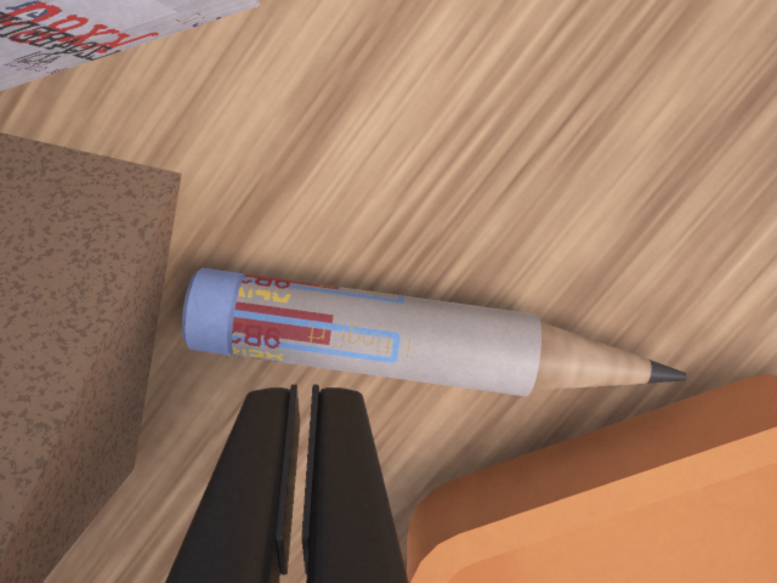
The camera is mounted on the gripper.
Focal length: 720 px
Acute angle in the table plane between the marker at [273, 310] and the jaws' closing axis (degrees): 7
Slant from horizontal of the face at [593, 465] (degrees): 90
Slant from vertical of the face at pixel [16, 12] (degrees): 0
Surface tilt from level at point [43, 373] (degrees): 48
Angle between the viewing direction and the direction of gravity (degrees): 12
